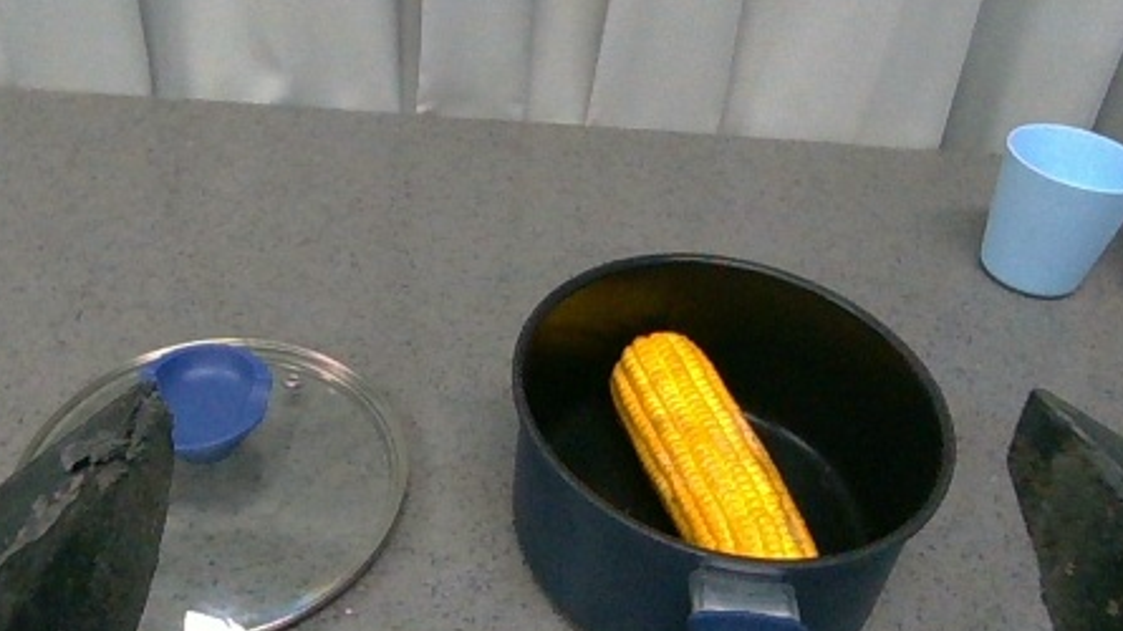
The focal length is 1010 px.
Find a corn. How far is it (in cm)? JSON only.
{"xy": [720, 483], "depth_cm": 37.8}
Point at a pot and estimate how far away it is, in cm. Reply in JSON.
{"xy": [841, 402], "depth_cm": 44.4}
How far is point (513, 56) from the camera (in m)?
0.71
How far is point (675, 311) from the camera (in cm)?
46.0
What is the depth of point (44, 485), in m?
0.08
